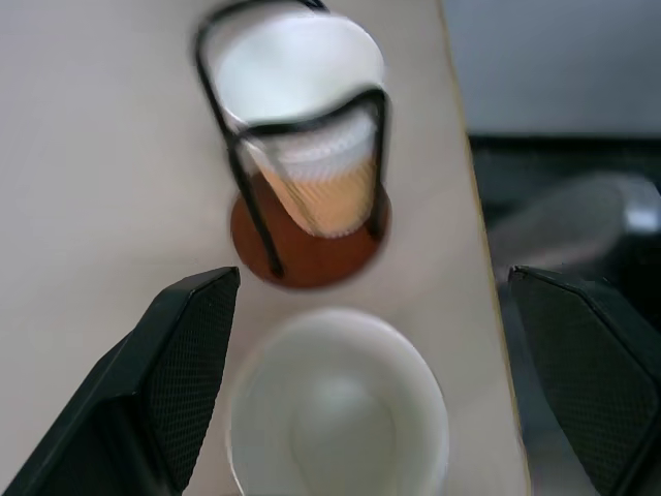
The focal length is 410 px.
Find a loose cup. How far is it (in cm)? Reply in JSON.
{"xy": [337, 408], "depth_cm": 20.7}
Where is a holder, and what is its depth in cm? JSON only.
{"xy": [298, 125], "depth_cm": 15.4}
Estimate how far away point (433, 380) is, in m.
0.146
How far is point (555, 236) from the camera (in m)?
0.440
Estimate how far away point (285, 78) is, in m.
0.196
